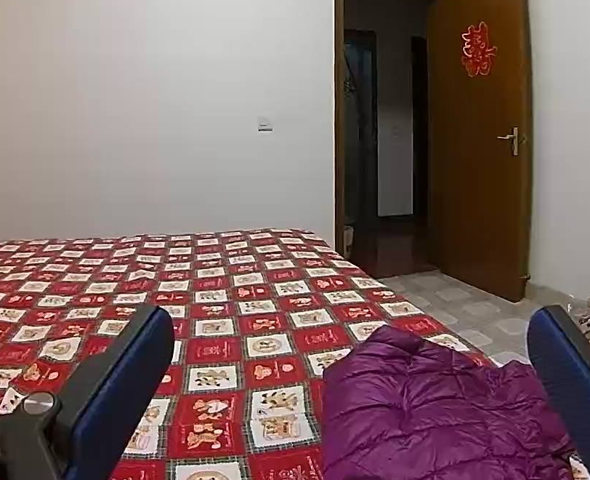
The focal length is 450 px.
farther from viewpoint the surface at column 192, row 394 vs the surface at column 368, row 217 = surface at column 368, row 217
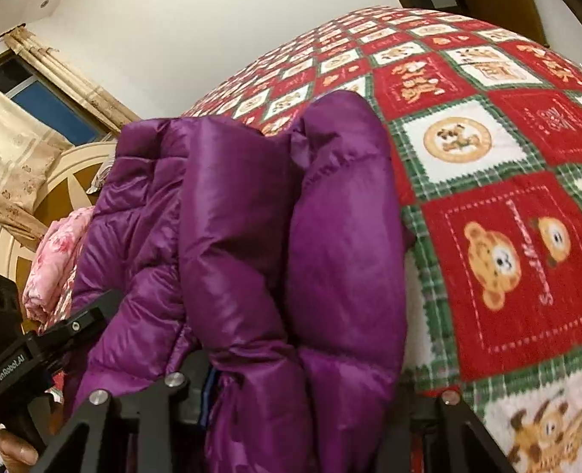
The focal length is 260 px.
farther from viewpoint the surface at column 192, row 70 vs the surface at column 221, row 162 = surface at column 192, row 70
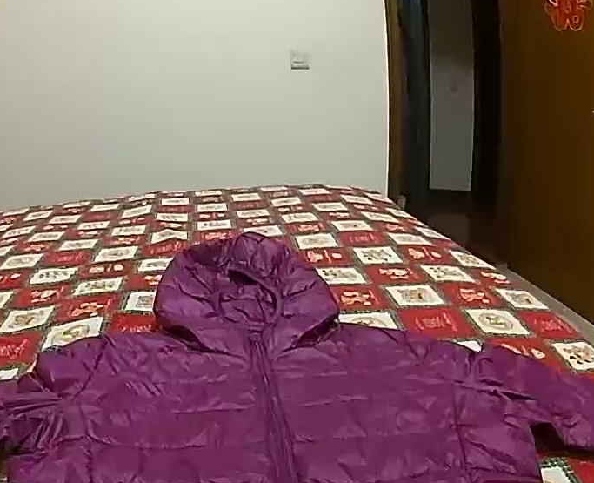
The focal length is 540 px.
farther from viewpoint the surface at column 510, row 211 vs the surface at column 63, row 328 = surface at column 510, row 211
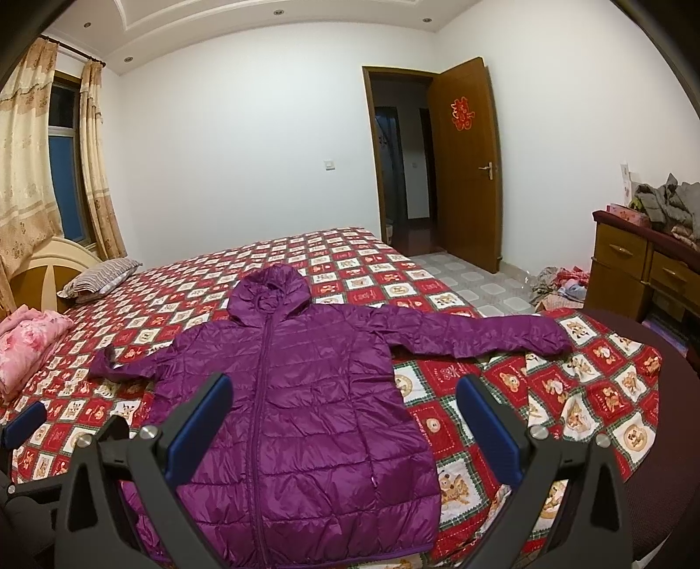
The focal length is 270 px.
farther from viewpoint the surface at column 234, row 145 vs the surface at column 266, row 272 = surface at column 234, row 145
